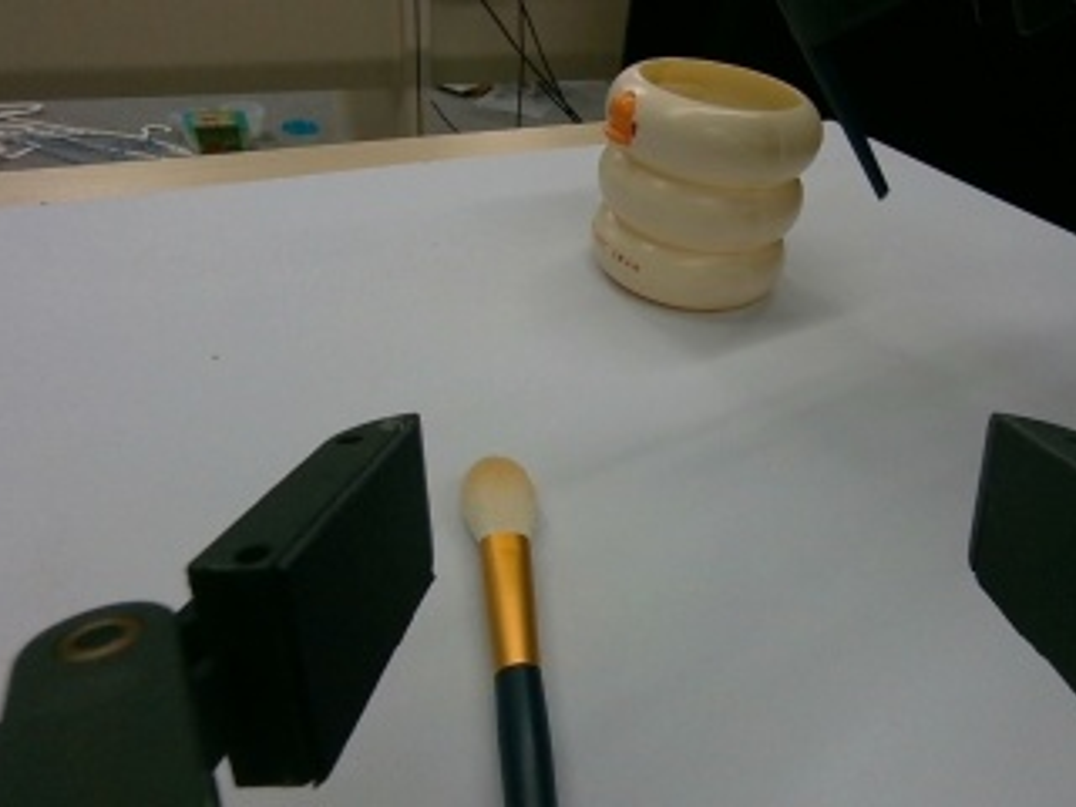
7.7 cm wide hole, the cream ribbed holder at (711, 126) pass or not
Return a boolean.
false
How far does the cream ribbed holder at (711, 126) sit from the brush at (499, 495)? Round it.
18 cm
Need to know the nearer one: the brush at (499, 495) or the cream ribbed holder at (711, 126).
the brush
